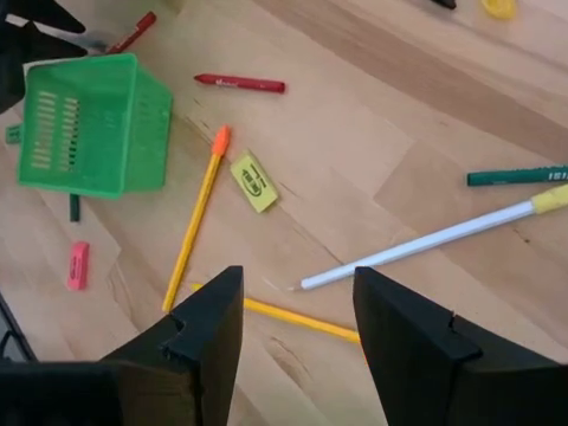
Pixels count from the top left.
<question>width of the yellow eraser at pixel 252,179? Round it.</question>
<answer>1 in, roughly.</answer>
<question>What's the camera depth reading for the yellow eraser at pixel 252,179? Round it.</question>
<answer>That's 12 in.</answer>
